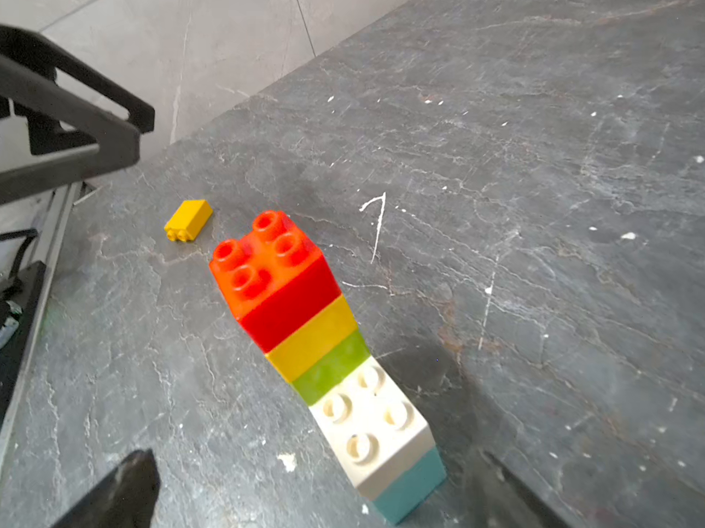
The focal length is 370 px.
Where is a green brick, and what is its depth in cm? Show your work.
Pixel: (350, 353)
Endpoints: (301, 395), (364, 341)
Apparent span = sqrt((364 - 301)**2 + (395 - 341)**2) = 83 px
Real span ~ 3.0 cm
Depth = focal length * real span / apparent span = 370 * 3.0 / 83 = 13.4 cm
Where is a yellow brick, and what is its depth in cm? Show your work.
Pixel: (303, 348)
Endpoints: (277, 370), (350, 311)
Apparent span = sqrt((350 - 277)**2 + (370 - 311)**2) = 94 px
Real span ~ 3.1 cm
Depth = focal length * real span / apparent span = 370 * 3.1 / 94 = 12.2 cm
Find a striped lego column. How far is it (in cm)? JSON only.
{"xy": [277, 285], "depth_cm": 11.1}
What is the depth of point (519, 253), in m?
0.218
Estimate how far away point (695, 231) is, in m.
0.189
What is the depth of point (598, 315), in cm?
18.1
